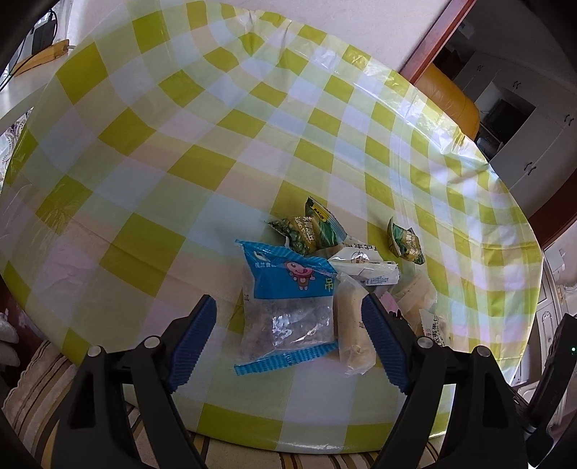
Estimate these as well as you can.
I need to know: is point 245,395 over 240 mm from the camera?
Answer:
No.
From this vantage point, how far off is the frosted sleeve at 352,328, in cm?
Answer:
14.9
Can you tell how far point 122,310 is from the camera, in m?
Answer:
0.118
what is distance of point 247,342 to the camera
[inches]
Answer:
5.3
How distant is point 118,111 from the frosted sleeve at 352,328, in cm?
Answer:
33.4
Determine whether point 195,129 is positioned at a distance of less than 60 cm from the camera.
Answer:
Yes.
